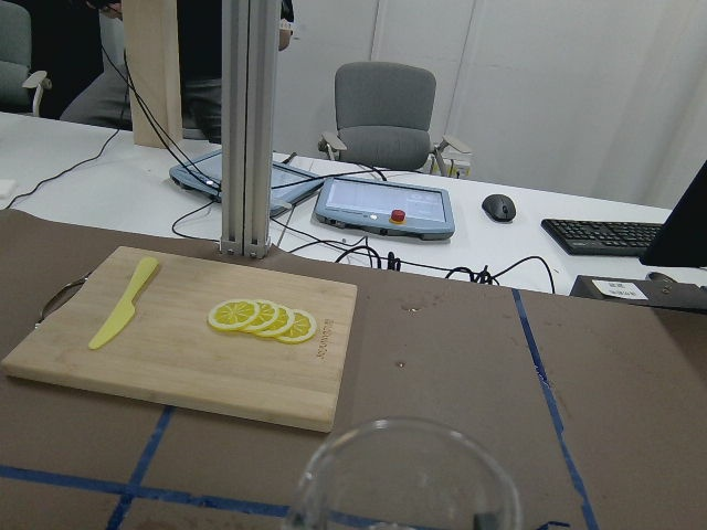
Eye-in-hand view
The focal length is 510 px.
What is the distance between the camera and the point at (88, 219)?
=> 3.2 ft.
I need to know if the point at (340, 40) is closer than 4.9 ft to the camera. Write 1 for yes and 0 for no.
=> 0
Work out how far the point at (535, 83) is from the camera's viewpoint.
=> 7.9 ft.
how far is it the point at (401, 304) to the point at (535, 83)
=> 6.9 ft.
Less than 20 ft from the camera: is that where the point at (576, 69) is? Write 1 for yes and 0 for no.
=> 1
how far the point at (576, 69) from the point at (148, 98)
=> 6.4 ft.
